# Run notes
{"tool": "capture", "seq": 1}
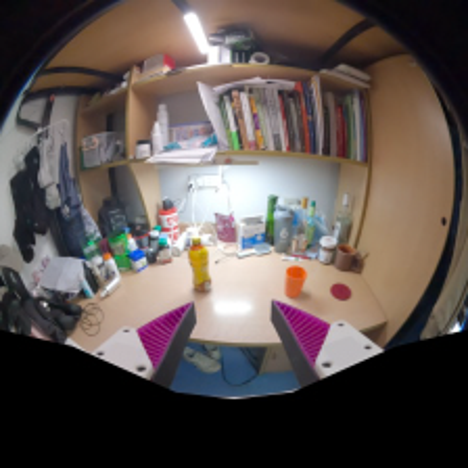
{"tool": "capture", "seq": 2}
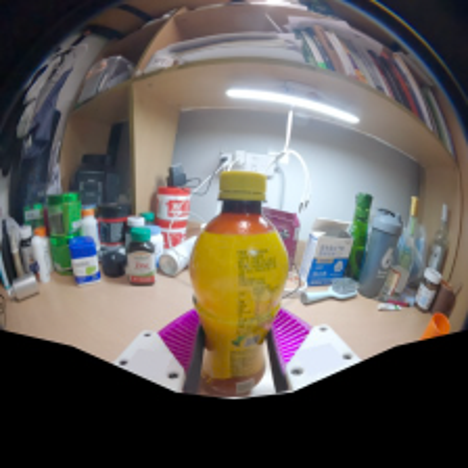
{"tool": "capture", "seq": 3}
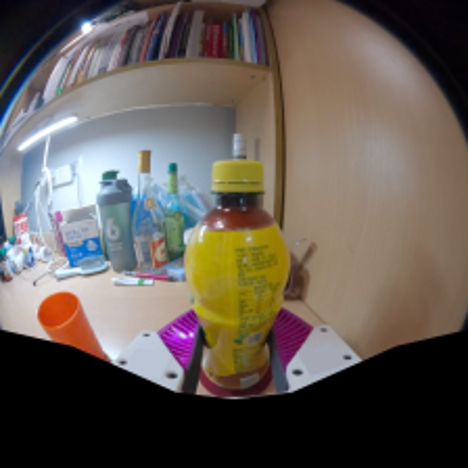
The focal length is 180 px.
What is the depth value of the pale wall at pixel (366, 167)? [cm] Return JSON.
{"estimate_cm": 15.9}
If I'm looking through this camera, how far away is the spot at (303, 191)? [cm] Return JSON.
{"estimate_cm": 28.2}
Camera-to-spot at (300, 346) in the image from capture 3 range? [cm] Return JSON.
{"estimate_cm": 8.0}
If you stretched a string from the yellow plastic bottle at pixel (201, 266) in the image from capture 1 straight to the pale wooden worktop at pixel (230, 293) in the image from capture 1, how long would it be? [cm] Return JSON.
{"estimate_cm": 15.3}
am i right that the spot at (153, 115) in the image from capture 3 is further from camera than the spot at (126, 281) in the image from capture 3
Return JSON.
{"estimate": true}
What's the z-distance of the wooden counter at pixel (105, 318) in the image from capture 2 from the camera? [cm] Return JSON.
{"estimate_cm": 20.2}
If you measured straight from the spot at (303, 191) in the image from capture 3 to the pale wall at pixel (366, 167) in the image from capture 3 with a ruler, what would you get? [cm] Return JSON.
{"estimate_cm": 12.9}
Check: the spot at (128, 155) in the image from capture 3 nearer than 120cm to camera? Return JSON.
{"estimate": true}
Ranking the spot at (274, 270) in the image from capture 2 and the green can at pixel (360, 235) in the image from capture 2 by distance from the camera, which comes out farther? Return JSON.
{"estimate": "green can at pixel (360, 235) in the image from capture 2"}
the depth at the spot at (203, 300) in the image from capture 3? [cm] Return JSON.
{"estimate_cm": 8.1}
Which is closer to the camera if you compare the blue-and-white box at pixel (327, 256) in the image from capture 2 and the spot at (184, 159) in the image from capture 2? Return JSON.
{"estimate": "blue-and-white box at pixel (327, 256) in the image from capture 2"}
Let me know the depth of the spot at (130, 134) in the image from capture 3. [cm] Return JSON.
{"estimate_cm": 52.6}
